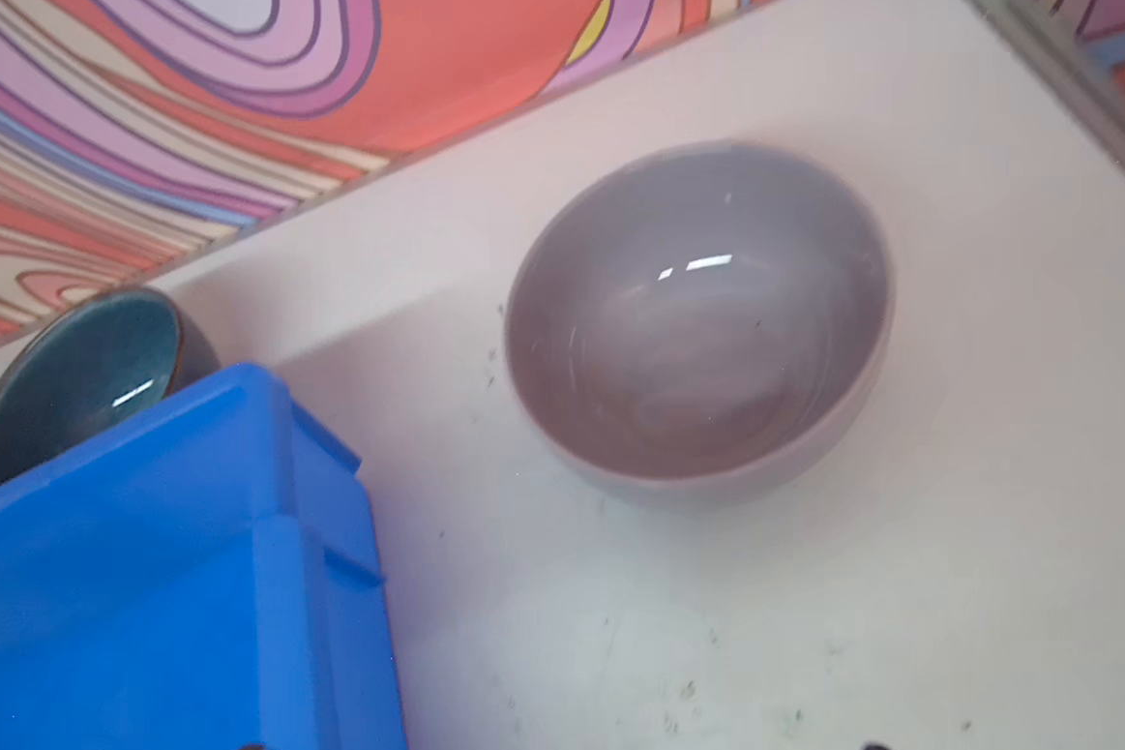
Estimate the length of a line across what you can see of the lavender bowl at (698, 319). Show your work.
Actual span ~ 15.3 cm
Edges: (505, 360), (888, 267)
Span in pixels = sqrt((888 - 505)**2 + (360 - 267)**2) = 394 px
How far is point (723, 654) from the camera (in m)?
0.26
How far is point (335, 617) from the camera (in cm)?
25.8
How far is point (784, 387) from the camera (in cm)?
29.0
